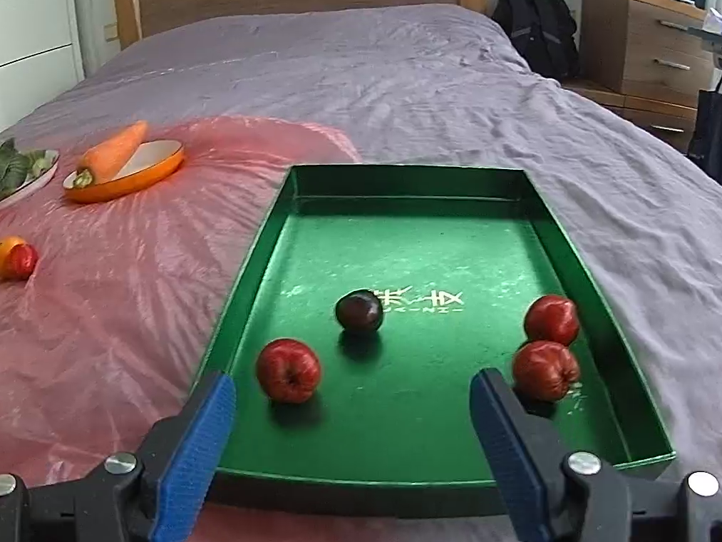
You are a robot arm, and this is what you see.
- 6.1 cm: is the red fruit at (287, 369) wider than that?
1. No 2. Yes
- 1
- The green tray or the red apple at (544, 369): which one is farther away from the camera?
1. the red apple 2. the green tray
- 2
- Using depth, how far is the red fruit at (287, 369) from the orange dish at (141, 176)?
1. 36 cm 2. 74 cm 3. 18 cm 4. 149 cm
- 1
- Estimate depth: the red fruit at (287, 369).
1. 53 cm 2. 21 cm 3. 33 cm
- 2
